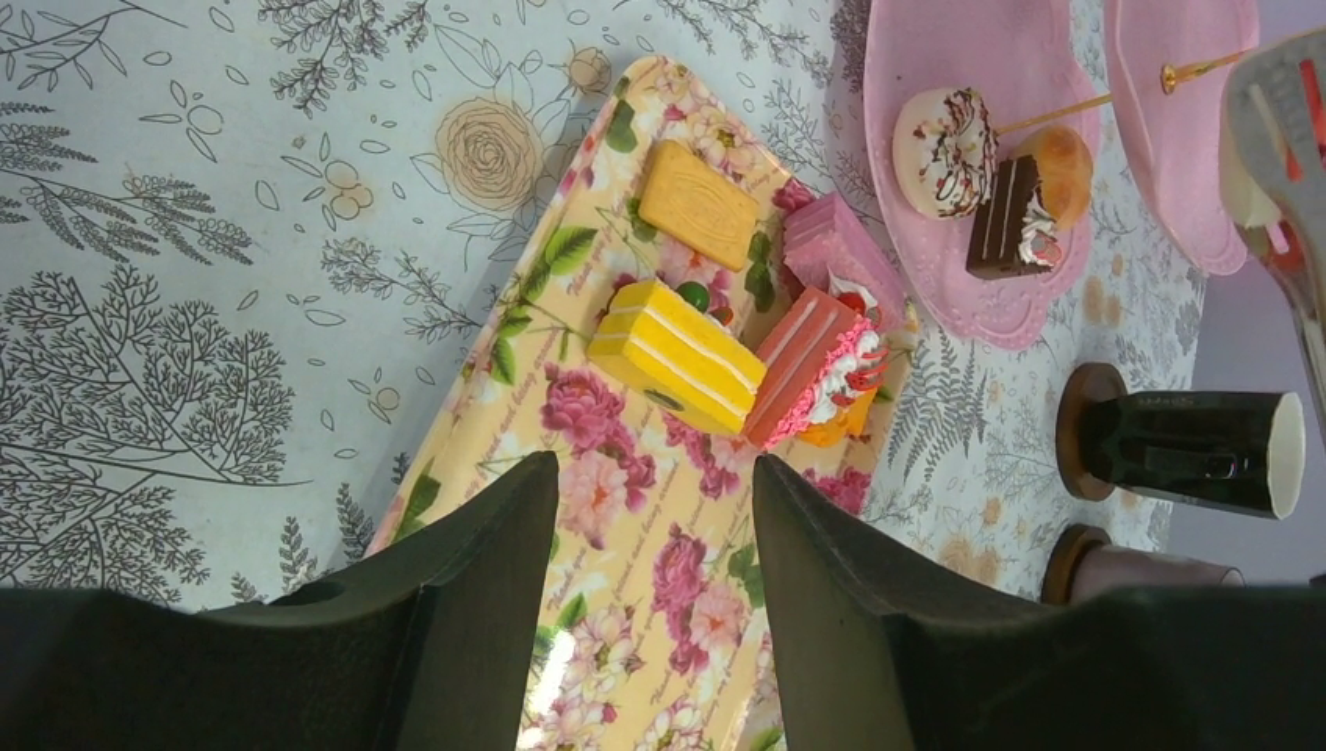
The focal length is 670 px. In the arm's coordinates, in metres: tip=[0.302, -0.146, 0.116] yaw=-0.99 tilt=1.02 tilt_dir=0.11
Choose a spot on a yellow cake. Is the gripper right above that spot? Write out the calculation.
Yellow cake: pixel (660, 344)
Spot straight below the gripper: (479, 432)
Gap right in the image ≈ 0.056 m
Gap up in the image ≈ 0.031 m
Image right, in the arm's axes = (cos(yaw), sin(yaw)) = (cos(-0.99), sin(-0.99)) = (0.549, -0.836)
Image up, in the arm's axes = (-sin(yaw), cos(yaw)) = (0.836, 0.549)
Move = gap right × image right + gap up × image up = 0.056 × (0.549, -0.836) + 0.031 × (0.836, 0.549) = (0.057, -0.030) m
New position = tip + move = (0.302, -0.146) + (0.057, -0.030) = (0.359, -0.176) m
Length of the move = √(0.057² + (-0.030)²) = 0.064 m
Lined up (within 0.02 m)? 0.064 ≥ 0.02, so no
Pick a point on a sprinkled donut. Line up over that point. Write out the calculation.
Sprinkled donut: pixel (946, 144)
Spot straight below the gripper: (479, 432)
Gap right in the image ≈ 0.229 m
Gap up in the image ≈ 0.137 m
Image right, in the arm's axes = (cos(yaw), sin(yaw)) = (cos(-0.99), sin(-0.99)) = (0.549, -0.836)
Image up, in the arm's axes = (-sin(yaw), cos(yaw)) = (0.836, 0.549)
Move = gap right × image right + gap up × image up = 0.229 × (0.549, -0.836) + 0.137 × (0.836, 0.549) = (0.240, -0.116) m
New position = tip + move = (0.302, -0.146) + (0.240, -0.116) = (0.542, -0.262) m
Length of the move = √(0.240² + (-0.116)²) = 0.267 m
Lined up before the move (within 0.02 m)? 0.267 ≥ 0.02, so no
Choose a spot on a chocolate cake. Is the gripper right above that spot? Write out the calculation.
Chocolate cake: pixel (1010, 251)
Spot straight below the gripper: (479, 432)
Gap right in the image ≈ 0.309 m
Gap up in the image ≈ 0.093 m
Image right, in the arm's axes = (cos(yaw), sin(yaw)) = (cos(-0.99), sin(-0.99)) = (0.549, -0.836)
Image up, in the arm's axes = (-sin(yaw), cos(yaw)) = (0.836, 0.549)
Move = gap right × image right + gap up × image up = 0.309 × (0.549, -0.836) + 0.093 × (0.836, 0.549) = (0.247, -0.207) m
New position = tip + move = (0.302, -0.146) + (0.247, -0.207) = (0.549, -0.353) m
Length of the move = √(0.247² + (-0.207)²) = 0.322 m
Lined up (within 0.02 m)? 0.322 ≥ 0.02, so no
